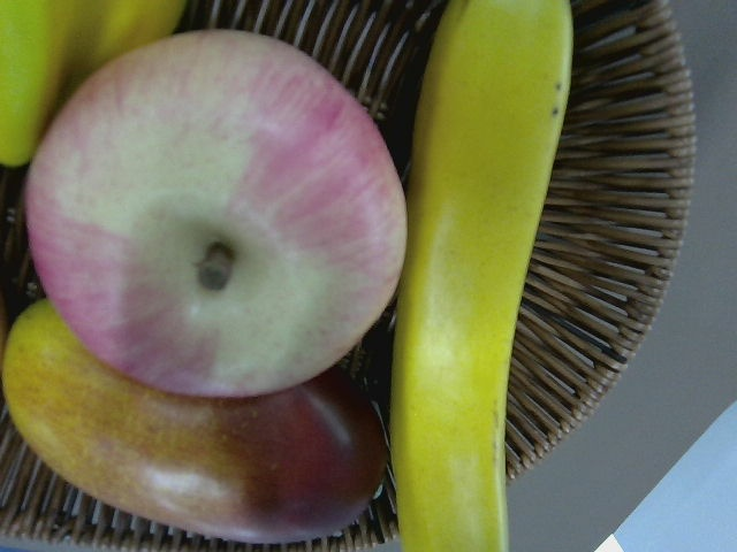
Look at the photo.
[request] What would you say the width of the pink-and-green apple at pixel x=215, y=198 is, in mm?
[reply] 79 mm
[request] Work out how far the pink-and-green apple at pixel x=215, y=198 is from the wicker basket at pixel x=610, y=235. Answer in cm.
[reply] 12.8 cm
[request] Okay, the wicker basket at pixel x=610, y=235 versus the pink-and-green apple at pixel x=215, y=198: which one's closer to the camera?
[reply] the pink-and-green apple
